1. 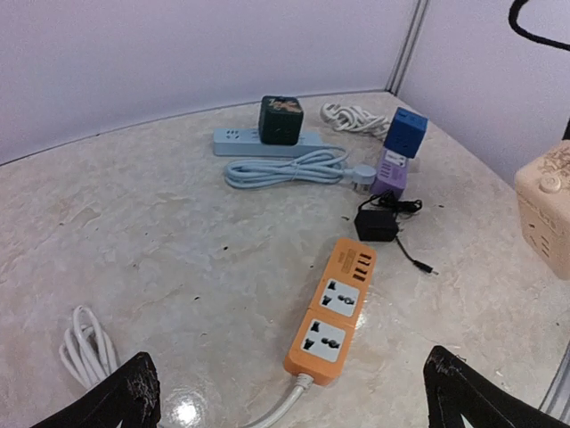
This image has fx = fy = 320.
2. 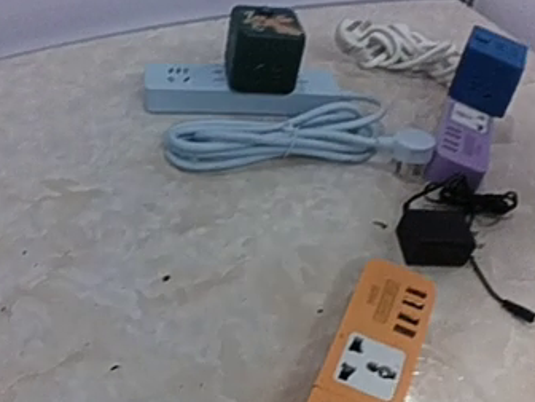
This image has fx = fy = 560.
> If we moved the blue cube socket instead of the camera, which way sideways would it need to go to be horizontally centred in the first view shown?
left
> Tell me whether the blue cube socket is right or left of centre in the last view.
right
